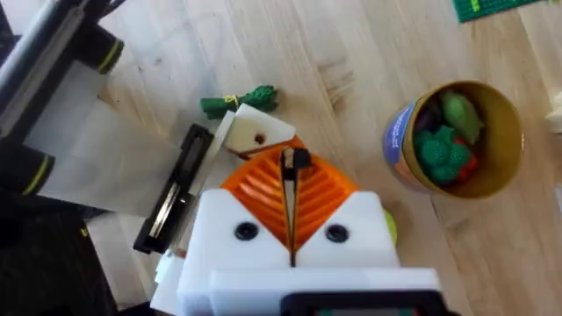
From the viewpoint of this photo, point 309,112 is 17.7 inches away.
Judging by eye, point 265,191 is 6.7 inches from the camera.
The distance between the camera and point 369,36 comes out to 18.2 inches.
The picture puts point 374,217 at a depth of 6.0 inches.
Along the camera's viewing axis, point 513,269 is 18.7 inches out.
Relative to the camera, point 532,116 sits at a depth of 19.1 inches.
The distance from the camera to point 493,302 is 18.5 inches.
